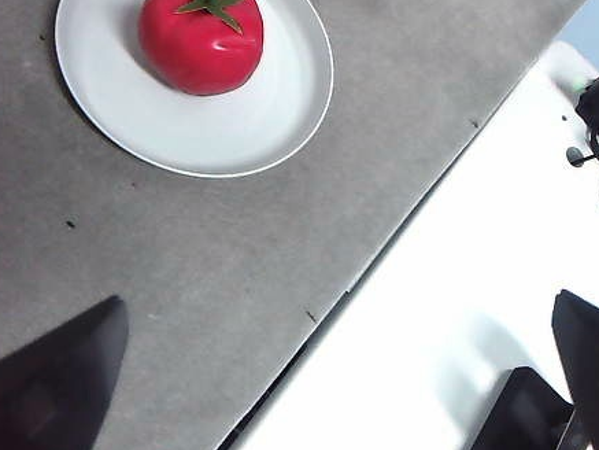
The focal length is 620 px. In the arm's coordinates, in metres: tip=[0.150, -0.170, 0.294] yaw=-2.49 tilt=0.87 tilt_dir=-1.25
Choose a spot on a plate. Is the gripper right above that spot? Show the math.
Plate: at (239, 132)
Where the gripper would land: (172, 408)
Gap right in the image ≈ 0.023 m
Gap up in the image ≈ 0.176 m
Image right, in the arm's axes = (cos(yaw), sin(yaw)) = (cos(-2.49), sin(-2.49)) = (-0.795, -0.606)
Image up, in the arm's axes = (-sin(yaw), cos(yaw)) = (0.606, -0.795)
Move = gap right × image right + gap up × image up = 0.023 × (-0.795, -0.606) + 0.176 × (0.606, -0.795) = (0.088, -0.154) m
Goal = tip + move = (0.150, -0.170) + (0.088, -0.154) = (0.238, -0.324) m
Distance to move = √(0.088² + (-0.154)²) = 0.177 m
Lined up (within 0.02 m)? 0.177 ≥ 0.02, so no
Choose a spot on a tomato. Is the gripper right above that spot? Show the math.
Tomato: at (202, 29)
Where the gripper would land: (172, 408)
Gap right in the image ≈ -0.015 m (measured in the arm's xy plane; from this camera angle, the point appears right of the landing spot)
Gap up in the image ≈ 0.209 m
Image right, in the arm's axes = (cos(yaw), sin(yaw)) = (cos(-2.49), sin(-2.49)) = (-0.795, -0.606)
Image up, in the arm's axes = (-sin(yaw), cos(yaw)) = (0.606, -0.795)
Move = gap right × image right + gap up × image up = -0.015 × (-0.795, -0.606) + 0.209 × (0.606, -0.795) = (0.139, -0.157) m
Goal = tip + move = (0.150, -0.170) + (0.139, -0.157) = (0.289, -0.327) m
Distance to move = √(0.139² + (-0.157)²) = 0.210 m
Lined up (within 0.02 m)? 0.210 ≥ 0.02, so no
